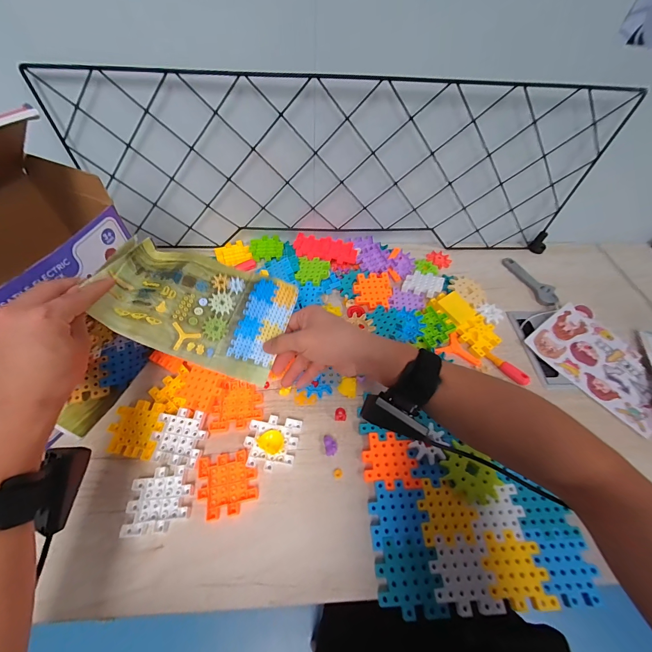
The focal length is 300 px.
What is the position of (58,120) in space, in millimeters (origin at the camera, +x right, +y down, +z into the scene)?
(-411, -315, 461)

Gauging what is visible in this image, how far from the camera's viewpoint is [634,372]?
492mm

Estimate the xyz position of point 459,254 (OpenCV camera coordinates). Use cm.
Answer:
(29.1, -15.7, 65.4)

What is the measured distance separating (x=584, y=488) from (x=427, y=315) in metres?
0.324

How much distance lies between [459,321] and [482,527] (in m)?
0.300

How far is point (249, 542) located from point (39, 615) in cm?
21.0

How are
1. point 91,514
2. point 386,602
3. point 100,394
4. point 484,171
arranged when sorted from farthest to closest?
point 484,171
point 100,394
point 91,514
point 386,602

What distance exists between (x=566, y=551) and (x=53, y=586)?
0.570 m

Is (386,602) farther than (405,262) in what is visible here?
No

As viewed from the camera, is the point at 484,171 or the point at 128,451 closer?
the point at 128,451

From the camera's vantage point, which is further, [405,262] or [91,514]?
[405,262]

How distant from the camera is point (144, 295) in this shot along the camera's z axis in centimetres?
34.9

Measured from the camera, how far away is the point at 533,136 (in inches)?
19.42

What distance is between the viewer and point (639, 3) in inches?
15.28

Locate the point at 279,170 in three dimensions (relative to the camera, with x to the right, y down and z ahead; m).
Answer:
(-0.081, -0.273, 0.529)

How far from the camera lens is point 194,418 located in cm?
41.6

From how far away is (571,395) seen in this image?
0.467 meters

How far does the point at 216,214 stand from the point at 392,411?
497 millimetres

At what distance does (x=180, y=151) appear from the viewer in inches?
19.59

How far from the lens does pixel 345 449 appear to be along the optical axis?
0.417 metres

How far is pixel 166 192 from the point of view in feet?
1.810

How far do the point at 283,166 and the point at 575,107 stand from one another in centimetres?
46.8

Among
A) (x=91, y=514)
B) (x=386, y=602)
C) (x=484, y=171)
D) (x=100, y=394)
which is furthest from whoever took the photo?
(x=484, y=171)
